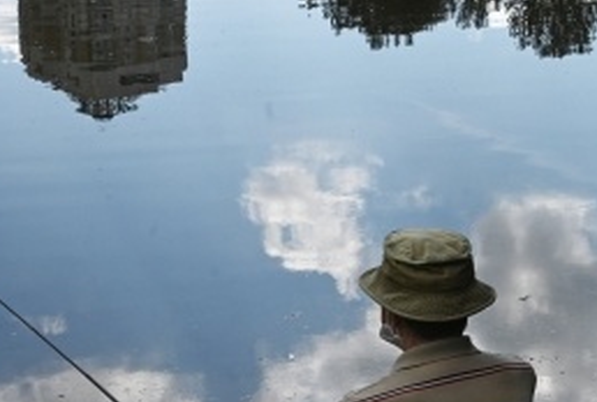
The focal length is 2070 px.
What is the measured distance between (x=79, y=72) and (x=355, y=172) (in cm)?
386

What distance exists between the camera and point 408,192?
11315 mm

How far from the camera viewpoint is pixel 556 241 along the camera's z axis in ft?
34.0

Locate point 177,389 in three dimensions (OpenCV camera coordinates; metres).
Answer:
(-0.49, 0.76, 8.38)

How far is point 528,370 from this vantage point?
162 inches

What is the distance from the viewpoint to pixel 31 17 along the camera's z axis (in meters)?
16.8

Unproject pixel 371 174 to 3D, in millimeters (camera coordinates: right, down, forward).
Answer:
(412, -150, 11763)

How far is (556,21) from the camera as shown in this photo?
16.4 metres

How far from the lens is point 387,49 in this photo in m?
15.9

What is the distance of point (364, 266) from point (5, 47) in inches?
277

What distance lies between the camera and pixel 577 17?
16547mm

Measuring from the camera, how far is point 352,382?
824cm

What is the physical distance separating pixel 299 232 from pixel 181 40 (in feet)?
20.0

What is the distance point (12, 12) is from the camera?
17.5 m

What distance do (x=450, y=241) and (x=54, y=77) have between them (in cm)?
1130

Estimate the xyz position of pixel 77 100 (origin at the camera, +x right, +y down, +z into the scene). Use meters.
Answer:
(-1.53, -0.70, 14.38)
